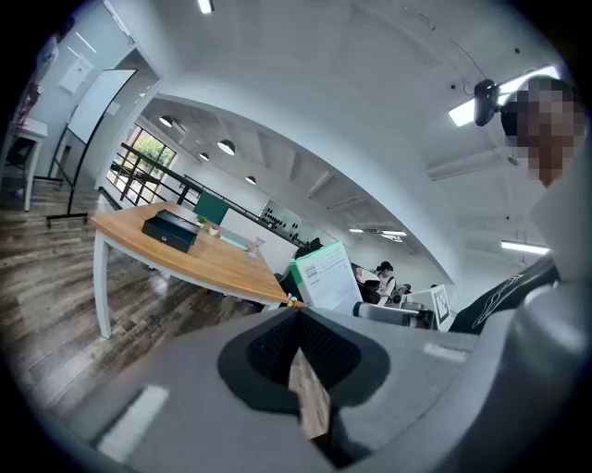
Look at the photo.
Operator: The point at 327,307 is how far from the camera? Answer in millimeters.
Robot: I'd estimate 148 mm.
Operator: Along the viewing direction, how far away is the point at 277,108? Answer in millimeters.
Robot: Maybe 1563 mm.
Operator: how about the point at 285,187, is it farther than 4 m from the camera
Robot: yes
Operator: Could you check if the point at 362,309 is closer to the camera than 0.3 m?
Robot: yes
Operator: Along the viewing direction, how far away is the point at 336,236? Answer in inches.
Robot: Depth: 273.5 in.
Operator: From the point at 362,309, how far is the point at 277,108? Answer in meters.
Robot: Looks like 2.411 m.
